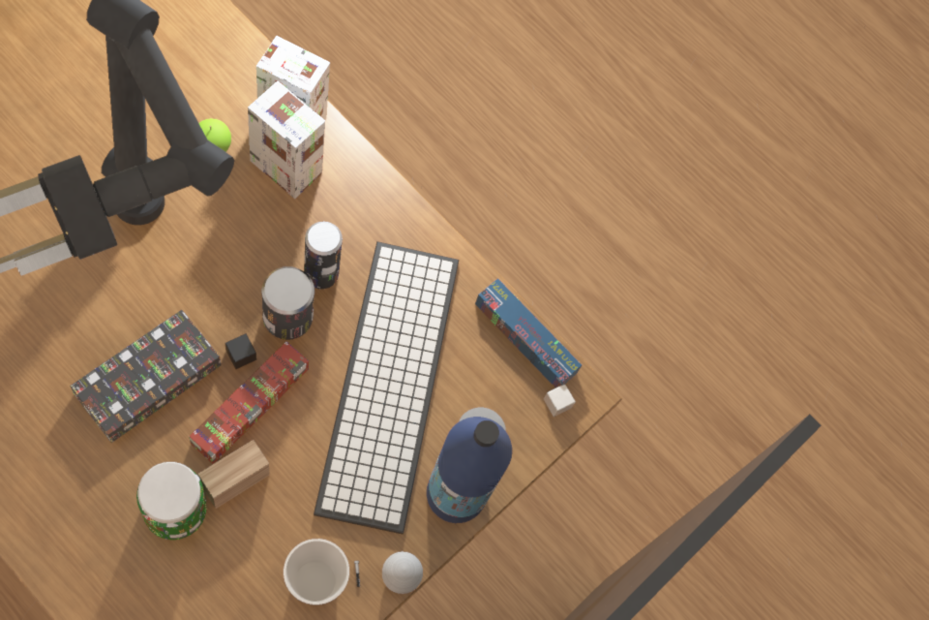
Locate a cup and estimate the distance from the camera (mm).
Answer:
(316, 572), 1829 mm

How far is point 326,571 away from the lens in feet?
6.006

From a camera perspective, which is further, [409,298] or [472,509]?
[409,298]

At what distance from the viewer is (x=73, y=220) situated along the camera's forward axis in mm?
1598

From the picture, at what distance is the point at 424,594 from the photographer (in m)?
2.600

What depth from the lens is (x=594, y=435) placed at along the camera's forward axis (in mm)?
2768

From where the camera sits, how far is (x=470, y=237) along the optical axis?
2.902 m

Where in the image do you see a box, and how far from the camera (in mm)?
[249, 402], 1870 mm

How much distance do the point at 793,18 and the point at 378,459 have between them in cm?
188.6

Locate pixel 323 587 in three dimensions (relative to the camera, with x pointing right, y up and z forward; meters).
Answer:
(-0.195, -0.384, 1.822)

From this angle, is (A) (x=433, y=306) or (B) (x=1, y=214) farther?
(A) (x=433, y=306)

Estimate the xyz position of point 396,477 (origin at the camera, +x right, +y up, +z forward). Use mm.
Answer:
(-98, -239, 1883)

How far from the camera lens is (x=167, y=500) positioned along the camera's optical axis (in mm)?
1737

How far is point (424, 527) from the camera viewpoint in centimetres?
187.5

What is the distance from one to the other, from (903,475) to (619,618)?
1535mm

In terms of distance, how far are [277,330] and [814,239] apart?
5.062 ft

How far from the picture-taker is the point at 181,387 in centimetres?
188.2

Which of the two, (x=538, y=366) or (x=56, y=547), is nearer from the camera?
(x=56, y=547)

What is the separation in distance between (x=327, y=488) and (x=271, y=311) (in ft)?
0.863
